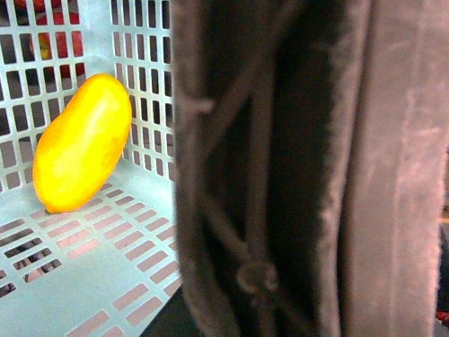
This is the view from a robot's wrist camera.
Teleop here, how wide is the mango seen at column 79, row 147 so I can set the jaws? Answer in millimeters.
60
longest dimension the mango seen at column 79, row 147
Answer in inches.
4.2
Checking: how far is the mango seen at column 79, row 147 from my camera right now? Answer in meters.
0.277
